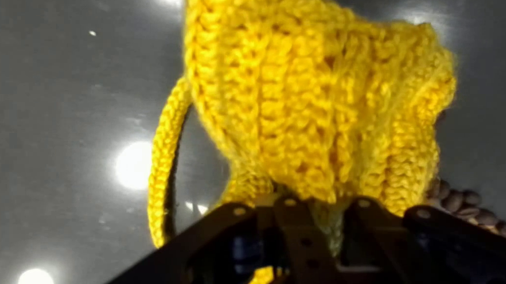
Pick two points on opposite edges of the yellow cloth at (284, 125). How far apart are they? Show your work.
Actual span ≈ 13.9 cm
Edge pixels: (168, 99), (438, 160)
Apparent span = √((438 − 168)² + (160 − 99)²) = 277 px
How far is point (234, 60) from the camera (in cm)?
14.0
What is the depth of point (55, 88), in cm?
21.0
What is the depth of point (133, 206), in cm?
21.5
